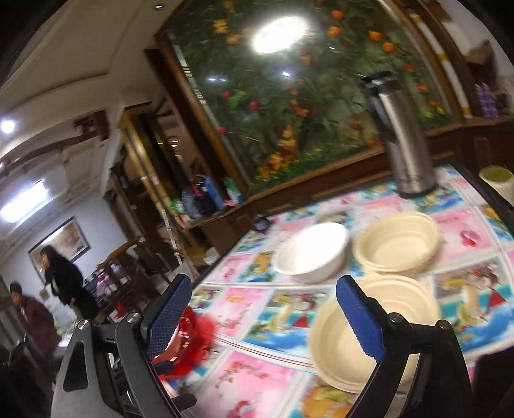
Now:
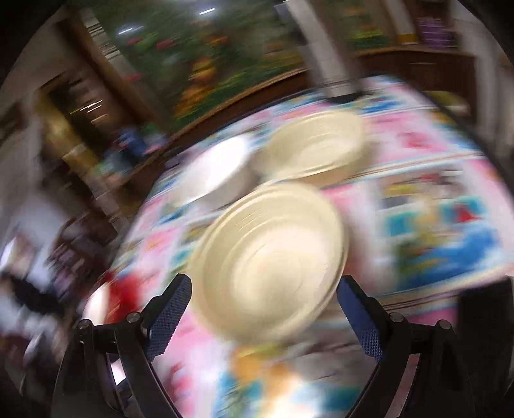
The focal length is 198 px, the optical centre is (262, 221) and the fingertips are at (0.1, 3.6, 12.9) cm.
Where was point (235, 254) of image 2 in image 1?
[341, 327]
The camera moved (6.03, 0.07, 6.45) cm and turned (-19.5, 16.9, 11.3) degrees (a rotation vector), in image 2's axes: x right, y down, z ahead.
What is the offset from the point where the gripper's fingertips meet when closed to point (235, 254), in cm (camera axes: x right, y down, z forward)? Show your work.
In image 1: (341, 327)
Lens distortion: too large to triangulate
Depth ≈ 20.3 cm
Right of the camera = (x − centre x) × depth / focal length = (235 − 262) × 20.3 / 198 = -2.8 cm
Down from the camera = (y − centre y) × depth / focal length = (254 − 221) × 20.3 / 198 = 3.4 cm
From the fingertips = (right, down, depth) − fingertips = (-2.8, 3.4, 20.3) − (0.1, 3.6, 12.9) = (-2.9, -0.2, 7.4) cm
Between the fingers? no
